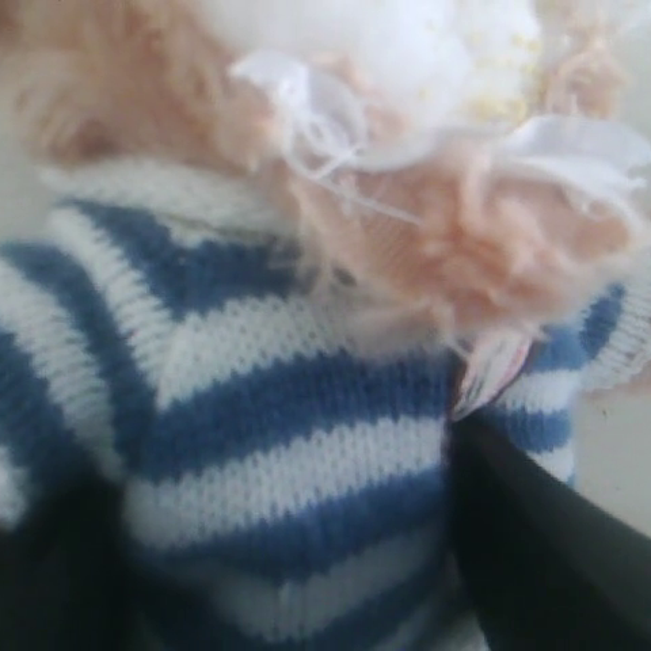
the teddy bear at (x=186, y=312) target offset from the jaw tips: left by 2 centimetres; up by 4 centimetres; back by 2 centimetres
